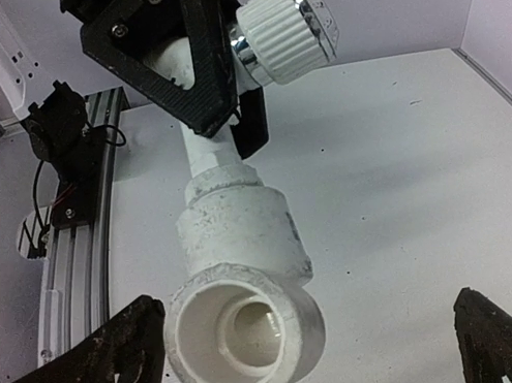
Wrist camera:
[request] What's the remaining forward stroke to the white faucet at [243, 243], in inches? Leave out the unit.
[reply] 0.4
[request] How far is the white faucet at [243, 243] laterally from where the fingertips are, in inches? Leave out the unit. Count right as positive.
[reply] -0.8
